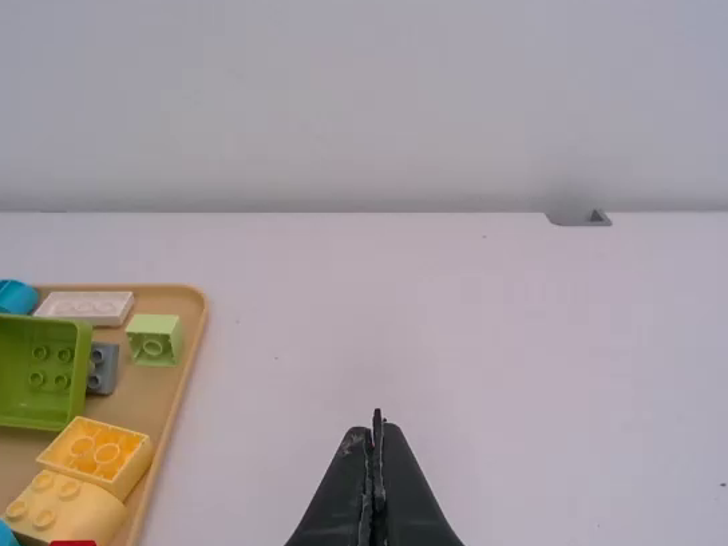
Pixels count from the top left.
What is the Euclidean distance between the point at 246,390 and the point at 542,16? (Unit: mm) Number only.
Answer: 435
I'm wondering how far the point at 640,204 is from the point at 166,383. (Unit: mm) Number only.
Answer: 548
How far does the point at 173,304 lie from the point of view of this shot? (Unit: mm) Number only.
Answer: 419
